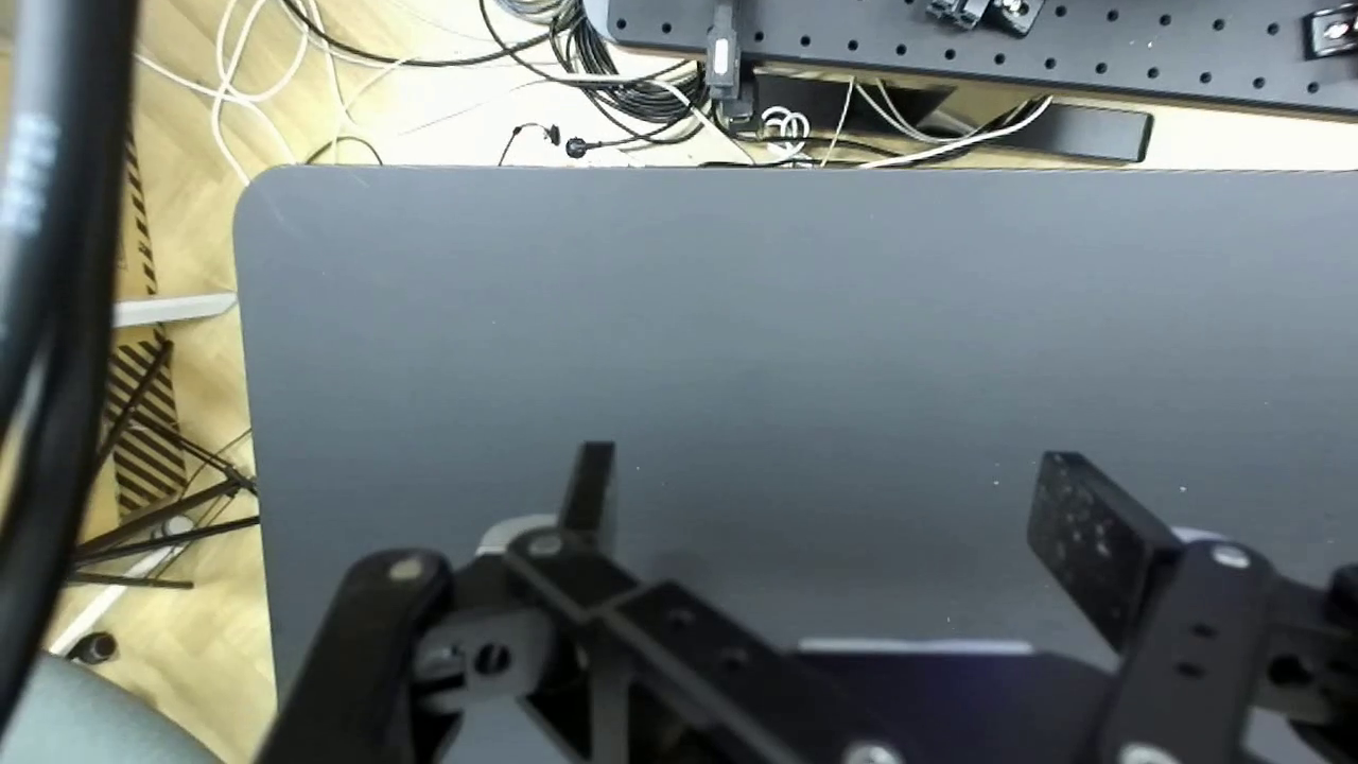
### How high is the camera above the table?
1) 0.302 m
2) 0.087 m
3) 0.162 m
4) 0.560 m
4

